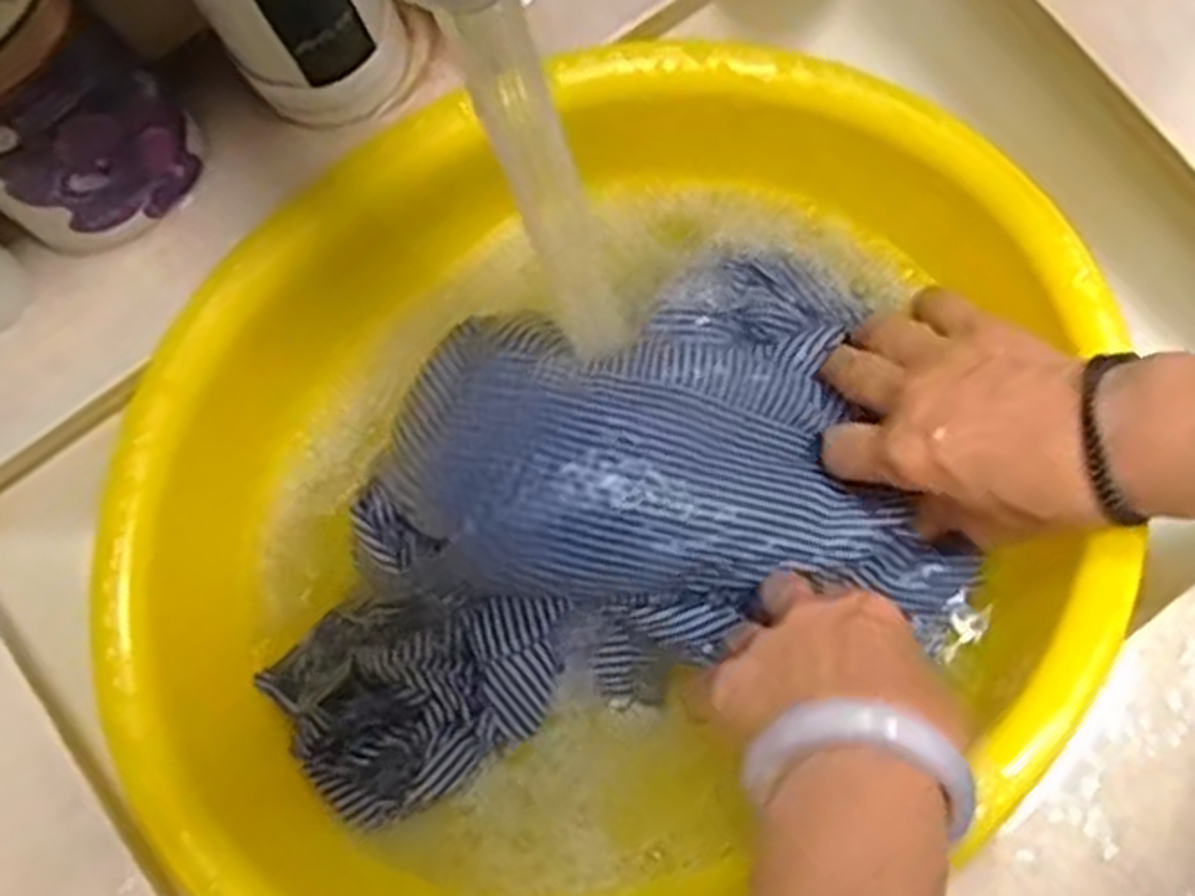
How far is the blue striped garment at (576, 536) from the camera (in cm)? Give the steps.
Opposite edges: (294, 754), (968, 544)
Real size ≈ 28.3 cm
Size in the image = √((968 - 294)² + (754 - 544)²) = 706 px
Focal length ≈ 1200 px
Distance from the camera = focal length × real size / size in the image = 1200 × 28.3 / 706 = 48.1 cm
